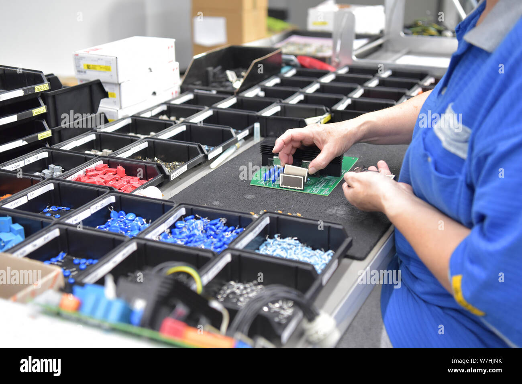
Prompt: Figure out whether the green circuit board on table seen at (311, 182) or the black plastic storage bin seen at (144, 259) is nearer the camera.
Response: the black plastic storage bin

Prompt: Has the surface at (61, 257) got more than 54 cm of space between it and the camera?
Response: yes

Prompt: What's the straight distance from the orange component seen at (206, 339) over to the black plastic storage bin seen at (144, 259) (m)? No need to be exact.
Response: 0.18 m

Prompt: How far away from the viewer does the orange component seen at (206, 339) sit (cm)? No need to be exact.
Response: 65 cm

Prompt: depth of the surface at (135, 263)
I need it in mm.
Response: 807 mm

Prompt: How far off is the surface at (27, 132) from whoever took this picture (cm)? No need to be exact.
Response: 107 cm

